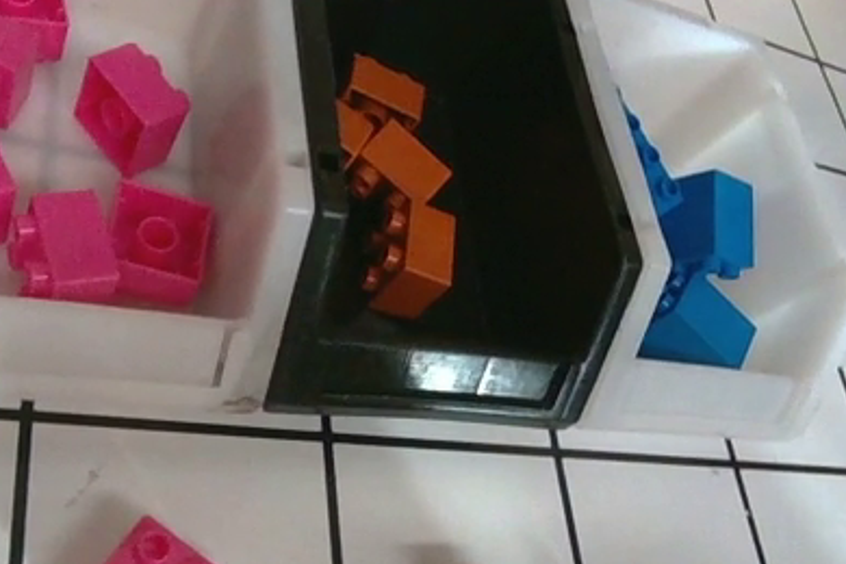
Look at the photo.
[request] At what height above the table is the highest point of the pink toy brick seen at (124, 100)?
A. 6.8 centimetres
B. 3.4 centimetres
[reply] B. 3.4 centimetres
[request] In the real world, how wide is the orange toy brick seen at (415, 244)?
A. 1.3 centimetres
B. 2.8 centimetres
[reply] B. 2.8 centimetres
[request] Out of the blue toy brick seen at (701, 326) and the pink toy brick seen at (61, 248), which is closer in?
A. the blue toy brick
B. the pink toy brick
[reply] B. the pink toy brick
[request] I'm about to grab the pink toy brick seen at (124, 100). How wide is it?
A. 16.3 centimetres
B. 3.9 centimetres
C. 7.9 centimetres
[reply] B. 3.9 centimetres
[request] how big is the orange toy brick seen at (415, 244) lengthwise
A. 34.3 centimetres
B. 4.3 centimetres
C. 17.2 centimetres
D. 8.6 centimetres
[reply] B. 4.3 centimetres
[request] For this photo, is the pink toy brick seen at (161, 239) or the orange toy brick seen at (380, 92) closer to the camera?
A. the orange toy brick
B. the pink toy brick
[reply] B. the pink toy brick
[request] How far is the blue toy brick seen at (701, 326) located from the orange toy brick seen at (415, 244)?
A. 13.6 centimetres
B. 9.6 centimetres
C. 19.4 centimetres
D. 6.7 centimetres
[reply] A. 13.6 centimetres
